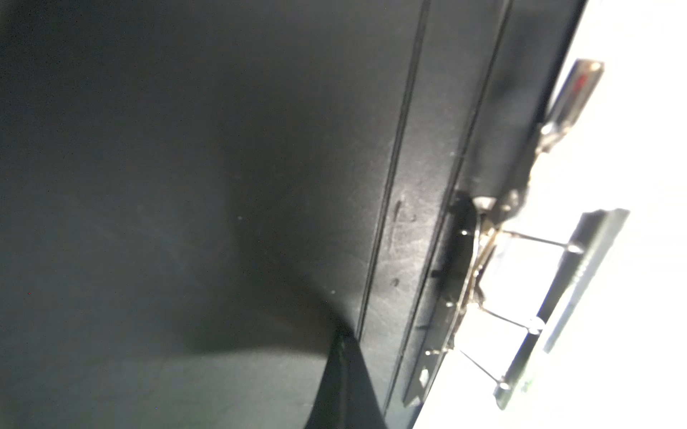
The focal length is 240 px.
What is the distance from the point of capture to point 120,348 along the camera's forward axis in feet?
0.259

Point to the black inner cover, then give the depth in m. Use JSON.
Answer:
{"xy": [186, 186], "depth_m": 0.061}

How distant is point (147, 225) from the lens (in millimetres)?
63

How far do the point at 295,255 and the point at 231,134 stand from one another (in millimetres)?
37

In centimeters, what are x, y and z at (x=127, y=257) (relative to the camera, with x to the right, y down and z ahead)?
(-5.9, 1.1, 6.6)

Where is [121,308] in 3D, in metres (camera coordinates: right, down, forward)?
(-0.067, 0.027, 0.073)

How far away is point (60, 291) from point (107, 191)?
1.33 inches

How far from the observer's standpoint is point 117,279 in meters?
0.068

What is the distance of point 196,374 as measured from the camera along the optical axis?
0.297 feet

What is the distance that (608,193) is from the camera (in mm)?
82

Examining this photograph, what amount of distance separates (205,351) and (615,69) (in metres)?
0.150

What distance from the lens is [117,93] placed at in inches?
2.01

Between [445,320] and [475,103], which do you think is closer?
[475,103]

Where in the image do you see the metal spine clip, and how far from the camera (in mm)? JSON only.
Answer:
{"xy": [480, 260], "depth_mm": 85}

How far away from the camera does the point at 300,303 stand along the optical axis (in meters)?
0.085

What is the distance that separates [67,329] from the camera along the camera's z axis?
72mm

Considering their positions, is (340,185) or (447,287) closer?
(340,185)
